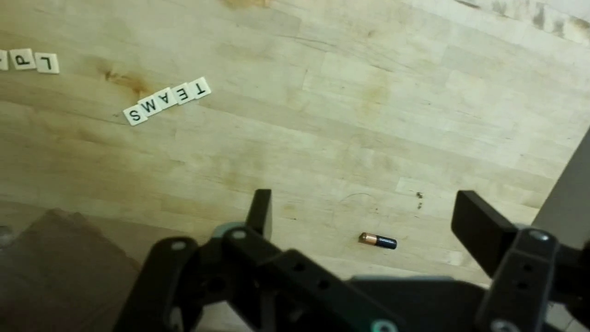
the spot at 513,140 distance from viewpoint ... 43.8 centimetres.
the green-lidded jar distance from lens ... Not found.
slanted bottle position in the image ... Not visible.
